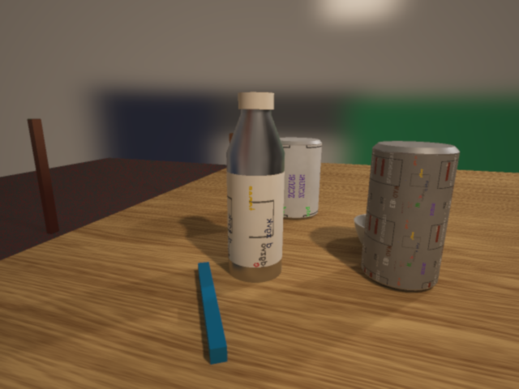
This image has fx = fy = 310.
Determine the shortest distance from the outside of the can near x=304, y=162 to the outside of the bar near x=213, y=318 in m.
0.172 m

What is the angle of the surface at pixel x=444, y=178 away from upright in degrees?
0 degrees

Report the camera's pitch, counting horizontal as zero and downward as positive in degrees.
15 degrees

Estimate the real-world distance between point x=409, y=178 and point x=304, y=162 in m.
0.189 m

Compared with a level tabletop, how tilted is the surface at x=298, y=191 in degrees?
90 degrees

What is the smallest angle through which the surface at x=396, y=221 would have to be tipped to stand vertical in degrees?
0 degrees

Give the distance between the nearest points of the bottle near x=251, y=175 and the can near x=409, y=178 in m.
0.076 m

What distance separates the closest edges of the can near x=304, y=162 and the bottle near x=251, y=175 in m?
0.123 m

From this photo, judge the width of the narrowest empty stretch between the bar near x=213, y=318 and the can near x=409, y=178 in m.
0.138 m

